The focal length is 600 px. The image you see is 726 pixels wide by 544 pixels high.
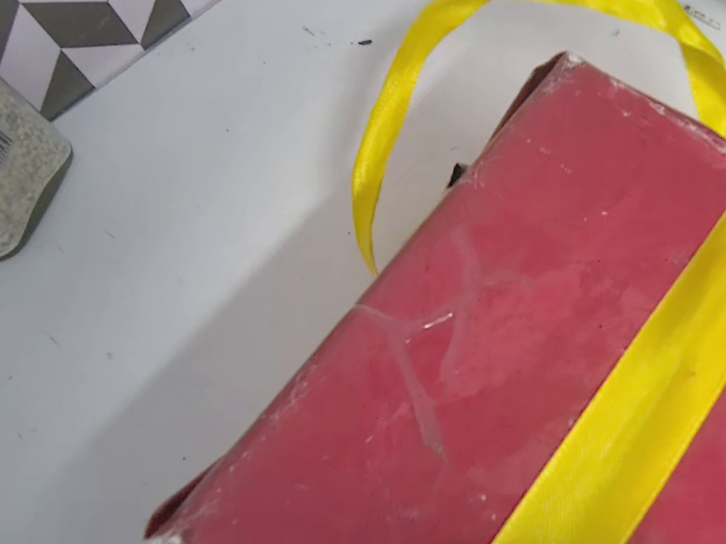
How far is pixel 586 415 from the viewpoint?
108mm

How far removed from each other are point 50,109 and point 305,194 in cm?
11.9

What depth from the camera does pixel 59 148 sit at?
0.847 ft

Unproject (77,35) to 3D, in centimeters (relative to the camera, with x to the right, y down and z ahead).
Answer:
(-11.2, -9.2, 28.2)

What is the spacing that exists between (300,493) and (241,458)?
14 mm

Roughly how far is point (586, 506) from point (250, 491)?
0.06 metres

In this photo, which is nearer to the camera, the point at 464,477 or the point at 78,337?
the point at 464,477

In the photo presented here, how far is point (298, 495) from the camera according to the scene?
0.12m

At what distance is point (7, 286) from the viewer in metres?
0.25

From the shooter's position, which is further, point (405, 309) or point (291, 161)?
point (291, 161)

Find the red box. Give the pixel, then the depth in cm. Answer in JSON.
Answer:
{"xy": [434, 352], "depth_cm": 12.2}

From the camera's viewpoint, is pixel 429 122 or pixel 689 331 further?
pixel 429 122

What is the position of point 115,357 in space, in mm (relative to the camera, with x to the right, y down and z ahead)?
(-79, 27, 228)

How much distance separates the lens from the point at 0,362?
0.24 meters

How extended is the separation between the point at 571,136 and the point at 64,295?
18.8 cm

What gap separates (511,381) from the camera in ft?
0.38

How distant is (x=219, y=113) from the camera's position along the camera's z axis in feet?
0.87

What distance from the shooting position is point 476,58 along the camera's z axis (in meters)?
0.25
